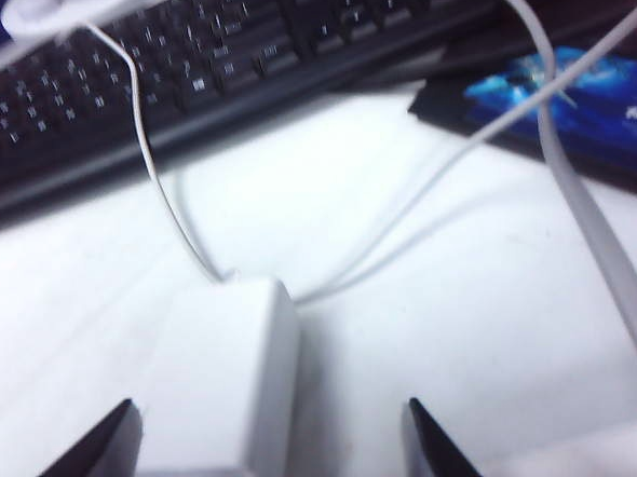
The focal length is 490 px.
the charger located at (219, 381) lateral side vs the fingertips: Left
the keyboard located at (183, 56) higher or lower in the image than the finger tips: Higher
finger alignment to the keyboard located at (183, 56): 8 centimeters left, then 1 centimeter up
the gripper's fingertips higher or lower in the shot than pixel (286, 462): Higher
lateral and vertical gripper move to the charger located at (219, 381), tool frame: 2 centimeters left, then 4 centimeters down
